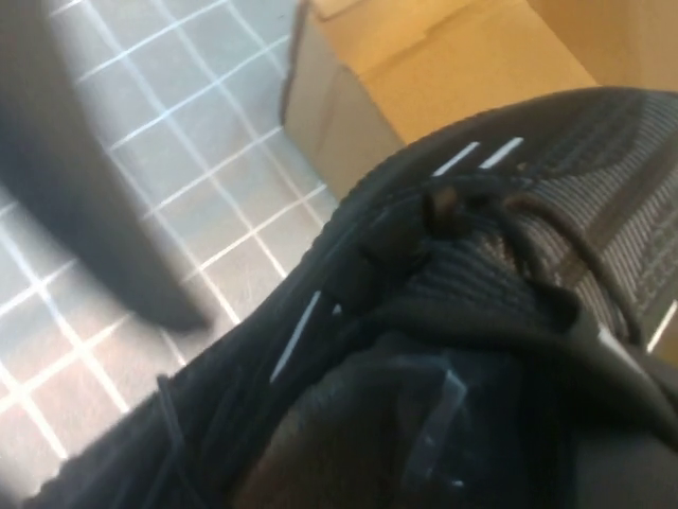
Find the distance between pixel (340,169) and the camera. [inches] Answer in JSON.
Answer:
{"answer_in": 15}
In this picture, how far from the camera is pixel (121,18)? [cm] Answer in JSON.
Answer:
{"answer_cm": 42}
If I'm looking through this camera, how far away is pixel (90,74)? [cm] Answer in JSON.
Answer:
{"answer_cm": 41}
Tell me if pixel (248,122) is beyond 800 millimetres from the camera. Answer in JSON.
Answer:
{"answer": false}
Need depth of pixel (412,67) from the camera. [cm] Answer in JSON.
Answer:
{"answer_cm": 43}
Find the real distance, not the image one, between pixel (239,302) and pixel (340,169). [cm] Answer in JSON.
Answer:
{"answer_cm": 10}
